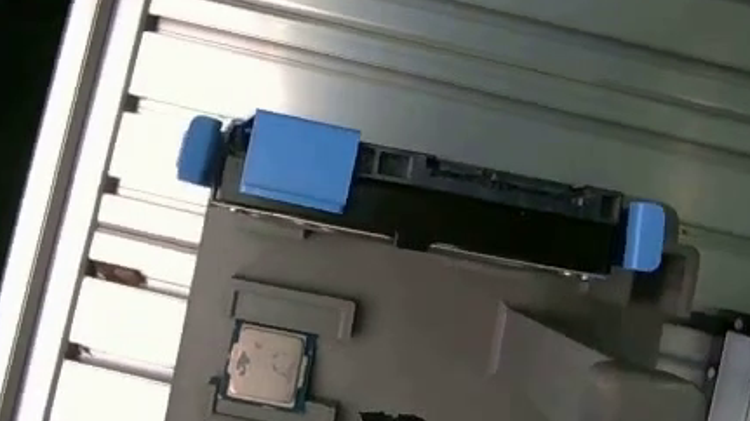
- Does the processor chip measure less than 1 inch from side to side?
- Nope
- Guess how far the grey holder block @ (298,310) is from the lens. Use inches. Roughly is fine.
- 12 inches
